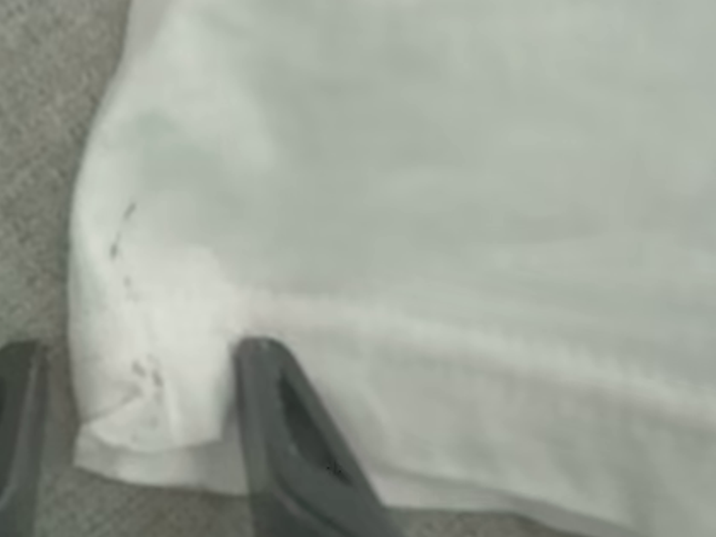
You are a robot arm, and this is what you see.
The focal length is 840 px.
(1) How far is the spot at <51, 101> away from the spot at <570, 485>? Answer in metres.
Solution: Around 0.078 metres, point to point.
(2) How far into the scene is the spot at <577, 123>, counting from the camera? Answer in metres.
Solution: The depth is 0.117 metres.
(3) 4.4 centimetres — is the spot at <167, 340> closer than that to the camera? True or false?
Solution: False
